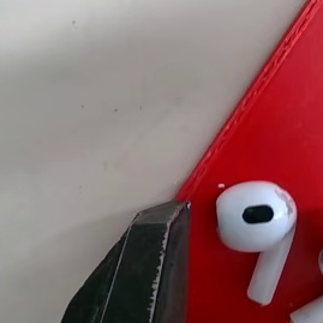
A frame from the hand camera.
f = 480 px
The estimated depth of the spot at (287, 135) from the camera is 102 mm.
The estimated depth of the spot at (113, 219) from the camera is 108 mm.
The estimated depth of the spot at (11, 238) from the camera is 111 mm.
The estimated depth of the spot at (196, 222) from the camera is 109 mm.
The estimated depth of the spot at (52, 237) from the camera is 110 mm.
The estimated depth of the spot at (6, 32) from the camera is 100 mm.
